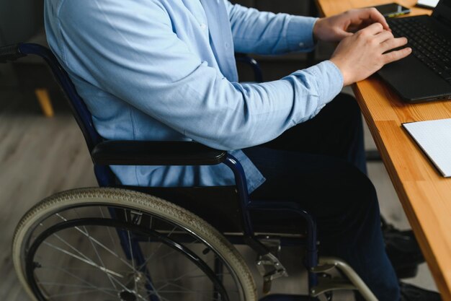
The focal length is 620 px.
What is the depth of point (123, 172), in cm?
157.5
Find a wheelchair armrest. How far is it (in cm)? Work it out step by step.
Position in the image: (155, 154)
Opposite edges: (91, 152), (226, 155)
Apparent size = sqrt((226 - 91)^2 + (155 - 152)^2) = 135 px
True size: about 31.0 cm
Distance from the camera = focal length * true size / apparent size = 620 * 31.0 / 135 = 142.4 cm
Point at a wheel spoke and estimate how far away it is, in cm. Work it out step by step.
Position in the image: (83, 260)
Opposite edges: (43, 242), (122, 277)
Apparent size = sqrt((122 - 43)^2 + (277 - 242)^2) = 86 px
True size: about 24.3 cm
Distance from the camera = focal length * true size / apparent size = 620 * 24.3 / 86 = 175.2 cm
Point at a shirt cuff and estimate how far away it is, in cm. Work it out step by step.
Position in the image: (326, 81)
Opposite edges: (324, 60), (328, 102)
Apparent size = sqrt((328 - 324)^2 + (102 - 60)^2) = 42 px
True size: about 9.9 cm
Distance from the camera = focal length * true size / apparent size = 620 * 9.9 / 42 = 146.1 cm
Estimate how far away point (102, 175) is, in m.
1.566
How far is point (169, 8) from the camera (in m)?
1.410
